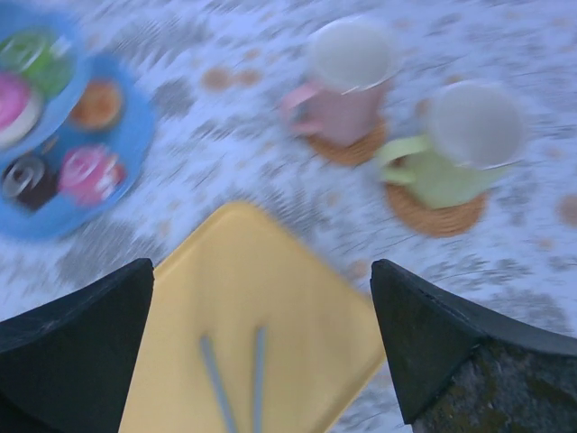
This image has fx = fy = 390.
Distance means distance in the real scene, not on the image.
**Question:** Give an estimate of the distance between the spot at <459, 373> and the spot at <80, 403>.
**Answer:** The straight-line distance between the spot at <459, 373> and the spot at <80, 403> is 3.4 inches.

**Question:** Give an estimate of the distance between the spot at <448, 160> and the spot at <515, 313>.
**Answer:** The straight-line distance between the spot at <448, 160> and the spot at <515, 313> is 7.1 inches.

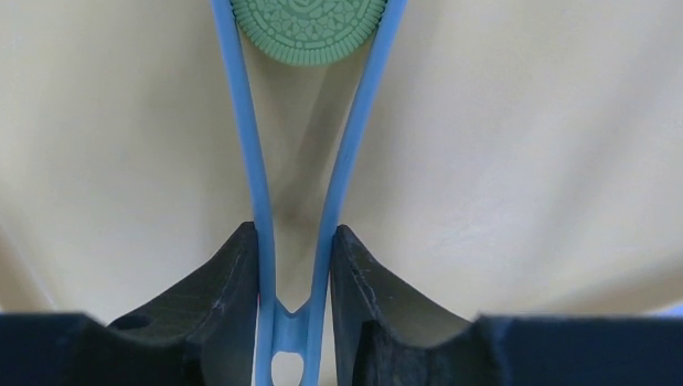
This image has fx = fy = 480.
**Question:** Give an estimate of the distance between the spot at <74, 146> and the spot at <256, 265>.
**Answer:** The straight-line distance between the spot at <74, 146> and the spot at <256, 265> is 2.7 inches.

**Question:** Give an estimate of the distance between the spot at <614, 21> and the spot at <29, 168>.
**Answer:** The straight-line distance between the spot at <614, 21> and the spot at <29, 168> is 7.2 inches.

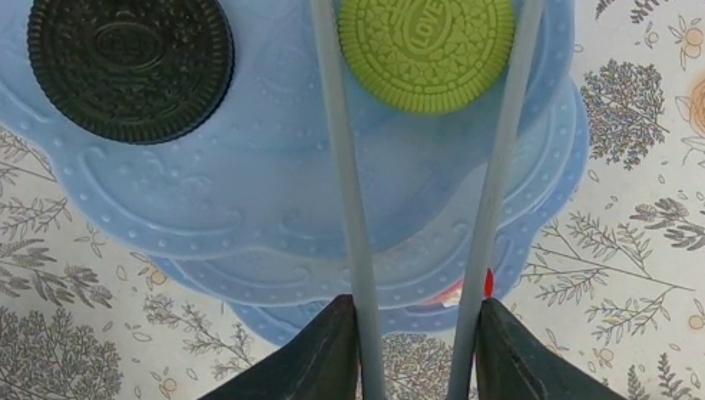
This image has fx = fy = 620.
**Question:** Give an estimate of the distance between the spot at <225, 142> and the spot at <516, 357>.
**Answer:** The straight-line distance between the spot at <225, 142> and the spot at <516, 357> is 3.8 inches.

**Question:** Give an estimate of the distance between the spot at <414, 156> and the spot at <430, 93>.
**Answer:** The straight-line distance between the spot at <414, 156> and the spot at <430, 93> is 0.8 inches.

